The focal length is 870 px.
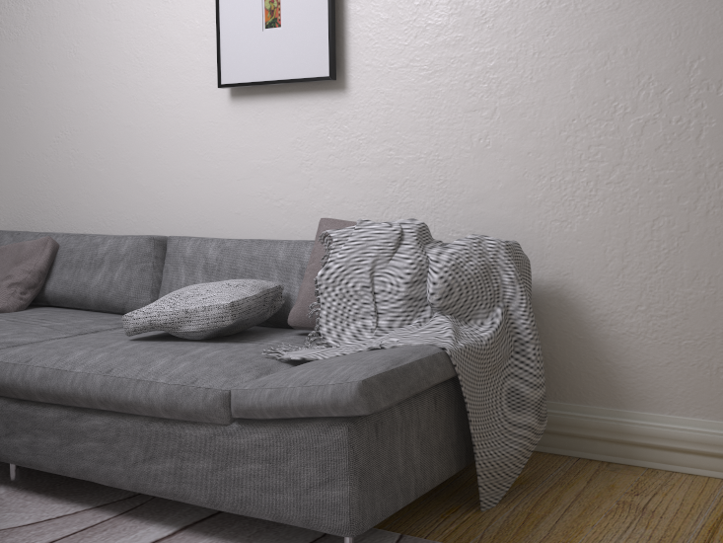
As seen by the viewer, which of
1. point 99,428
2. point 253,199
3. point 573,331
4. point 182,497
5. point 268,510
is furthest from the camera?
point 253,199

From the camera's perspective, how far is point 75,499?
2.76 meters

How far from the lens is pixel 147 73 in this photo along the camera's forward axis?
156 inches

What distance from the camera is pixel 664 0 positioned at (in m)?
2.68

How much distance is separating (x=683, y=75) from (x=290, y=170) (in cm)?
160

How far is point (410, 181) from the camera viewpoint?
3.26 m

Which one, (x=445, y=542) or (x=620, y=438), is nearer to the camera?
(x=445, y=542)

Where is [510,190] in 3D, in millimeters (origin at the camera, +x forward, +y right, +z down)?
(3038, 524, -286)

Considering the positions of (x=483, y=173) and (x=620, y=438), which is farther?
(x=483, y=173)

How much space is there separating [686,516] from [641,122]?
1.22 metres

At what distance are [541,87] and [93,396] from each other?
5.64ft

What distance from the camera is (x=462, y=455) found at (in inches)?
101

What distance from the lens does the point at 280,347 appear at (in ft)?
8.92

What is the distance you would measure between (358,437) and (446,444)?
1.52ft

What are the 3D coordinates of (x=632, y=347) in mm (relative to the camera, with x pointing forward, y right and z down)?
(2846, 901, 252)

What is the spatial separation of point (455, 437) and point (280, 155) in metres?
1.54

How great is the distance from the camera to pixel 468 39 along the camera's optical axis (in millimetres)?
3071

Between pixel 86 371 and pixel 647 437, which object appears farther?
pixel 647 437

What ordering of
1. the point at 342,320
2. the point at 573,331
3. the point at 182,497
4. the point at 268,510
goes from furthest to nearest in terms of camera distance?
the point at 573,331 → the point at 342,320 → the point at 182,497 → the point at 268,510

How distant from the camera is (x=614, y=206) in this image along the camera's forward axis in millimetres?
2833

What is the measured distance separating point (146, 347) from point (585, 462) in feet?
4.85

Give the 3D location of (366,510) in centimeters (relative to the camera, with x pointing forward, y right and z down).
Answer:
(216, 1, 58)

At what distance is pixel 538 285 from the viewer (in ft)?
9.89
